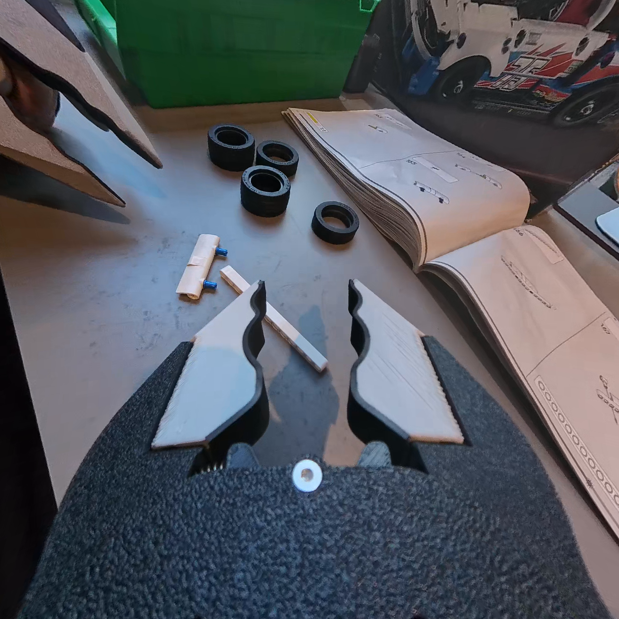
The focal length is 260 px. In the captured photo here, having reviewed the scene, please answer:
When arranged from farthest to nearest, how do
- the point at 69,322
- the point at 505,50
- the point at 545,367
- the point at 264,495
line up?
the point at 505,50
the point at 545,367
the point at 69,322
the point at 264,495

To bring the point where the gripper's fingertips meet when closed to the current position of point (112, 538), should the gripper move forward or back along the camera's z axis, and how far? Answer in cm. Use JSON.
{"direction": "back", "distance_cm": 11.0}

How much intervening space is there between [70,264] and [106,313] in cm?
4.7

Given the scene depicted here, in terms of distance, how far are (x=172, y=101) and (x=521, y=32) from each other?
38.4 cm

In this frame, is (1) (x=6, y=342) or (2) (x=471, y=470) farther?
(1) (x=6, y=342)

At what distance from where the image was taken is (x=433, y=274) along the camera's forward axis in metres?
0.248

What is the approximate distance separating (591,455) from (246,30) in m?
0.472

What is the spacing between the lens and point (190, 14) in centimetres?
22.9

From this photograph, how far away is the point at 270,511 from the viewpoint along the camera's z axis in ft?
0.153

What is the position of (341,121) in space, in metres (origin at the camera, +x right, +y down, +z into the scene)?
(0.041, -0.243, 0.335)

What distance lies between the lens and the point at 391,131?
1.103 feet

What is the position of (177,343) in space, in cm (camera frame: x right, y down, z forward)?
(-8.4, 2.1, 16.4)

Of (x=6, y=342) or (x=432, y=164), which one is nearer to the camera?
(x=6, y=342)

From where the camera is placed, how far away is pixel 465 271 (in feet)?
0.706

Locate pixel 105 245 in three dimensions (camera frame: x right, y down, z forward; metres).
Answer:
(-0.146, -0.046, 0.186)

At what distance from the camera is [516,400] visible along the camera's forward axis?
0.200 metres

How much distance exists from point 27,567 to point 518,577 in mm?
272

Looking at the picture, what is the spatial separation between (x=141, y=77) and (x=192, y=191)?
130mm

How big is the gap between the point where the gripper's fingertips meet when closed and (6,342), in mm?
188

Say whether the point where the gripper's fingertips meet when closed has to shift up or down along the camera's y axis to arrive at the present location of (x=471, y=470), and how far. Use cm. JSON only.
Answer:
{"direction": "down", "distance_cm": 4.9}

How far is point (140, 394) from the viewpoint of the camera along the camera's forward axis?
73 mm

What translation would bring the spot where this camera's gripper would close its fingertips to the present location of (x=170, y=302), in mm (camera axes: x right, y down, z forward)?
(-94, 9, 23)

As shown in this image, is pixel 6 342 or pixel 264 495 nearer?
pixel 264 495

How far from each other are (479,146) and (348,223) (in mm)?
254

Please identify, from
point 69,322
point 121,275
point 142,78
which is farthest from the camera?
point 142,78

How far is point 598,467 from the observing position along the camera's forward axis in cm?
18.4

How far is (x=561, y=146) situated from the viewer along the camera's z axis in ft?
0.935
